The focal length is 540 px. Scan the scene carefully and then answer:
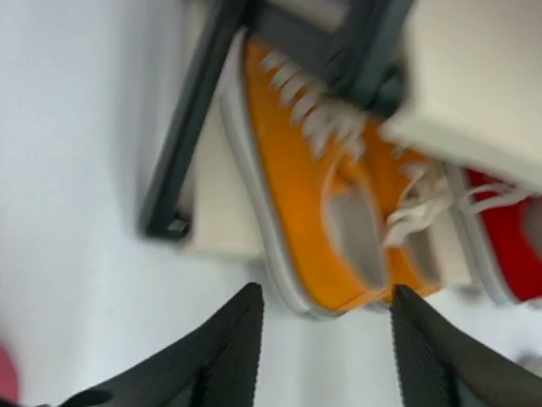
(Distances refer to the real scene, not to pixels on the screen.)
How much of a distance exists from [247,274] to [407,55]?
236 millimetres

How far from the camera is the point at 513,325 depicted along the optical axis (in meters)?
0.576

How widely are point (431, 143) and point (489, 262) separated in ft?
1.065

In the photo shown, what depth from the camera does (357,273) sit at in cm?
35.1

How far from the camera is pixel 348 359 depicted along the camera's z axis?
43.5 centimetres

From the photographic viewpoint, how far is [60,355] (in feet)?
1.066

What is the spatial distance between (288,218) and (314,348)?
0.392ft

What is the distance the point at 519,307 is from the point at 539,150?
402 mm

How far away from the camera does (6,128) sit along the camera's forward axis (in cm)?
35.2

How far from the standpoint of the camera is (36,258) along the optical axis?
0.336 m

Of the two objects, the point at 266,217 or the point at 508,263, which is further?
the point at 508,263

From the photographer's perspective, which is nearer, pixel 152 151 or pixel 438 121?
pixel 438 121

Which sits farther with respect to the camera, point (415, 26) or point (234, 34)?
point (234, 34)

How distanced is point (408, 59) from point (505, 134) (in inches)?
2.45

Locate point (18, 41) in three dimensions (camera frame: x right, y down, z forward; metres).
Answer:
(-0.162, -0.104, 0.375)

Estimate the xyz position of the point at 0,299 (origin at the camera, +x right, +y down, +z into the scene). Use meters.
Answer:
(-0.151, 0.055, 0.319)

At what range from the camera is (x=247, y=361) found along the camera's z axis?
12.5cm

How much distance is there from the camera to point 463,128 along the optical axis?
0.219m

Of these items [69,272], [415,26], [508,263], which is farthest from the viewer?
[508,263]

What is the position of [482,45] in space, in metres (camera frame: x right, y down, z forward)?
(0.101, -0.075, 0.249)

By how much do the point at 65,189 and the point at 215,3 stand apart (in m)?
0.149

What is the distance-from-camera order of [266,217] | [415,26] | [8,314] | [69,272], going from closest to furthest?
[415,26]
[8,314]
[69,272]
[266,217]

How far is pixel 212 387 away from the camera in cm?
9.0
